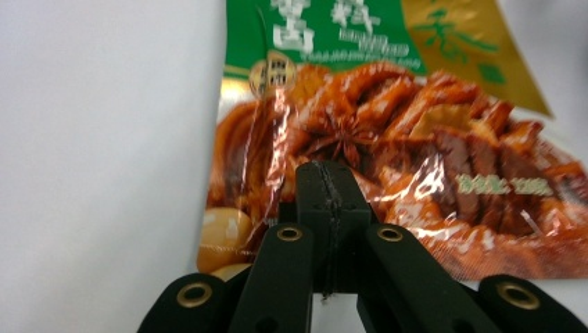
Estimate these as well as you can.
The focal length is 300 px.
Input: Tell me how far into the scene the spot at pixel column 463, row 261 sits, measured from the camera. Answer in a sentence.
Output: That's 0.11 m.
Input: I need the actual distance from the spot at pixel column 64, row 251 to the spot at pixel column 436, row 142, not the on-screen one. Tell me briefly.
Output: About 0.16 m apart.
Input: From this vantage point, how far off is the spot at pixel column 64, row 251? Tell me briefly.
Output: Roughly 0.11 m from the viewpoint.
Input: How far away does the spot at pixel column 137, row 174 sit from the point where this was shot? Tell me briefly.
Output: About 0.13 m.
